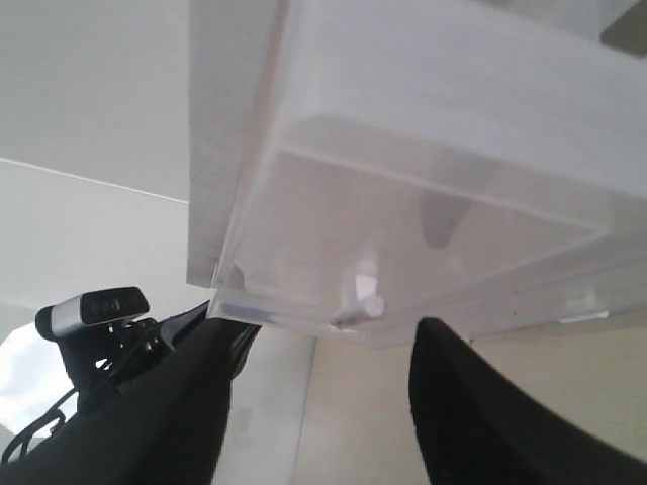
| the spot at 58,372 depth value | 82.8 cm |
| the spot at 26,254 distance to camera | 87.0 cm |
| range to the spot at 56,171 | 92.5 cm |
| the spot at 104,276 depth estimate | 89.2 cm |
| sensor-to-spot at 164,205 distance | 96.0 cm |
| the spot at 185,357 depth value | 9.5 cm |
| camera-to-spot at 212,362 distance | 10.2 cm |
